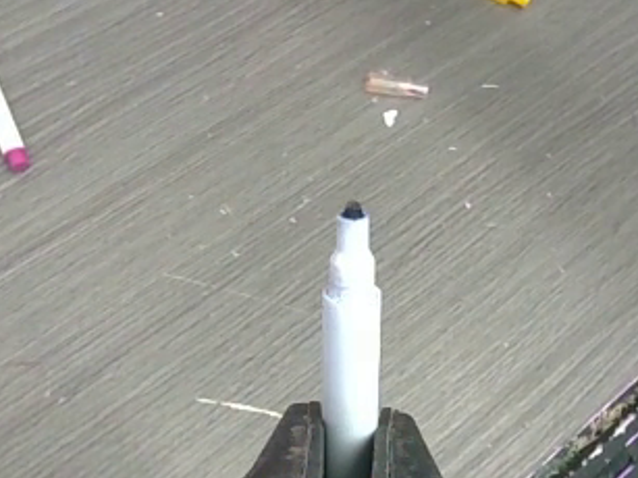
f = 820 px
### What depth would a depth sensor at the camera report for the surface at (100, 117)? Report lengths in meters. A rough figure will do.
0.41

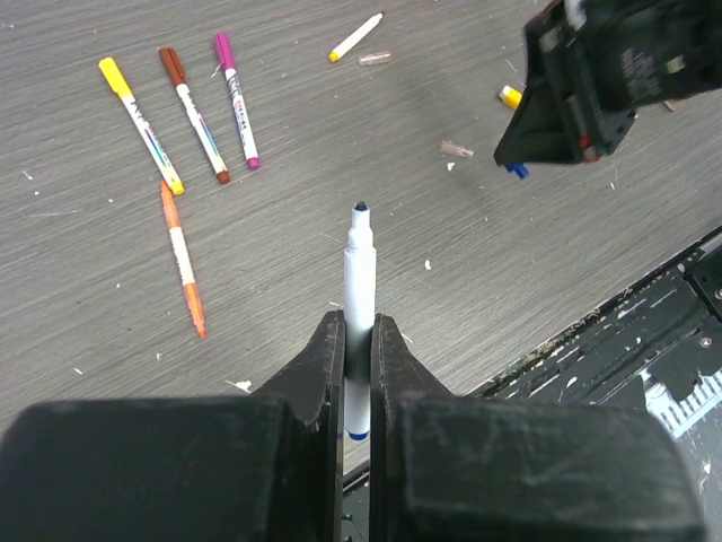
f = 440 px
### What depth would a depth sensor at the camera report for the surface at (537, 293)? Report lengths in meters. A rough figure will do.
0.42

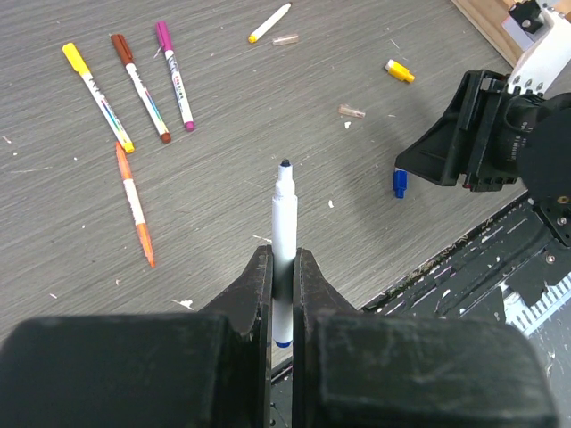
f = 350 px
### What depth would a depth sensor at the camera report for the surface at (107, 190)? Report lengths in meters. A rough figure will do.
0.36

